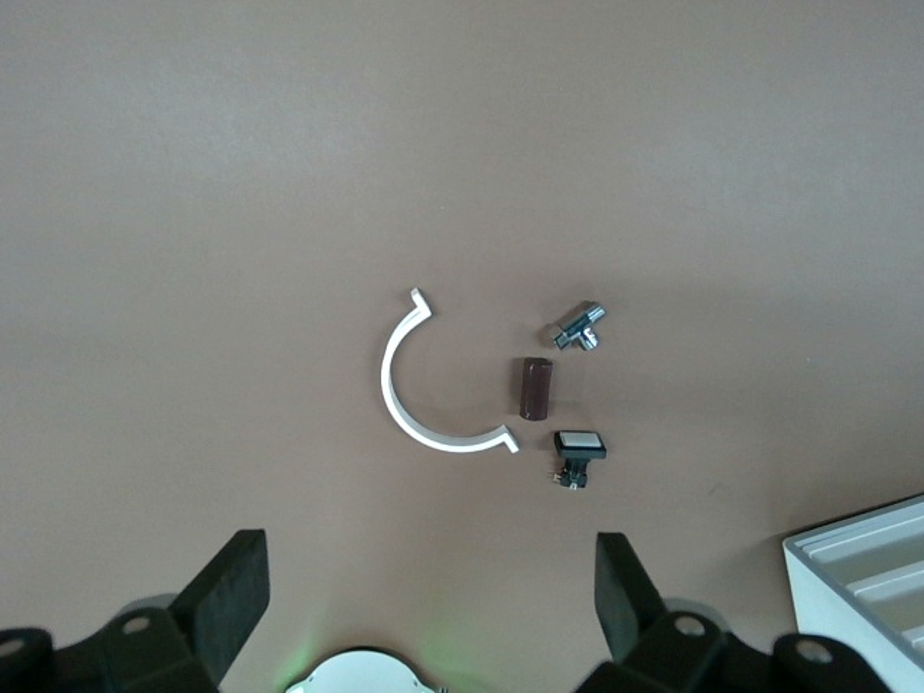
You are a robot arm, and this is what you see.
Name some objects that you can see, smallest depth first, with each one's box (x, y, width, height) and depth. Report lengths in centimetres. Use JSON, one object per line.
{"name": "dark brown cylinder", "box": [520, 358, 33, 64], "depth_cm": 57.5}
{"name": "white plastic tray", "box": [784, 497, 140, 196], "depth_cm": 58.5}
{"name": "white curved plastic part", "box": [381, 287, 137, 166], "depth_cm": 59.3}
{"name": "black plastic part", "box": [554, 430, 52, 58], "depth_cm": 61.0}

